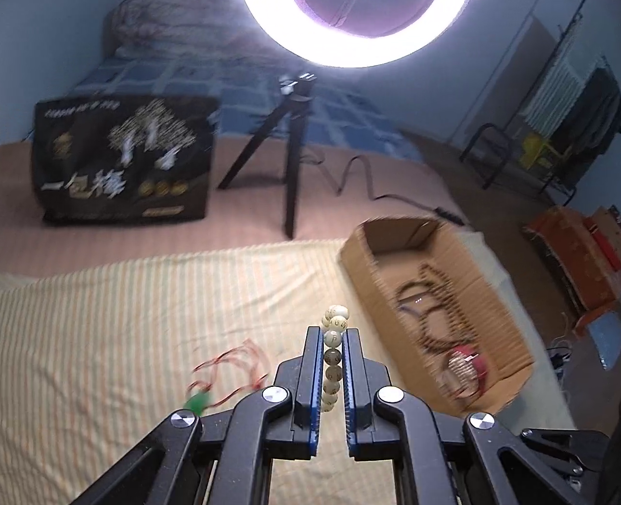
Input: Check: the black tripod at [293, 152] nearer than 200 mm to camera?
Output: nope
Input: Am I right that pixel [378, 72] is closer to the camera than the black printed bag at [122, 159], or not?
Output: nope
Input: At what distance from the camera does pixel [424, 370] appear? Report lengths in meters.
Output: approx. 0.248 m
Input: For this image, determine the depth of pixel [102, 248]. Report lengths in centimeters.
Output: approx. 28.4 cm
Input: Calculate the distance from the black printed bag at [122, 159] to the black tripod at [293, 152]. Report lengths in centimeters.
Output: approx. 20.1 cm
